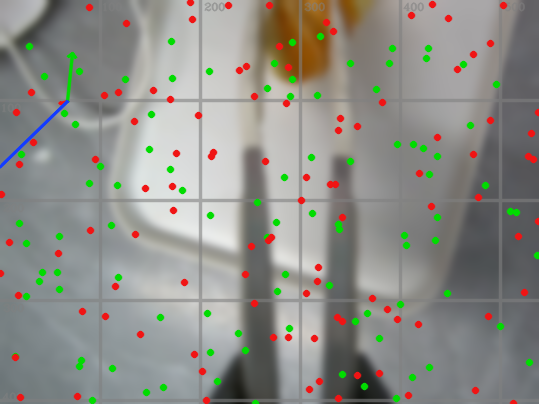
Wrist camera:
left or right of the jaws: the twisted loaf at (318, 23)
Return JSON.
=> {"answer": "right"}
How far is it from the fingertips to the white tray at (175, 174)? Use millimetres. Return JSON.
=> {"answer_mm": 151}
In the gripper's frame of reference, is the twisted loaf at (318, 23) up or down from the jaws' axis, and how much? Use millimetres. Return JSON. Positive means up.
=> {"up_mm": 95}
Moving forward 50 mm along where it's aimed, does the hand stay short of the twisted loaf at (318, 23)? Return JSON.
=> {"answer": true}
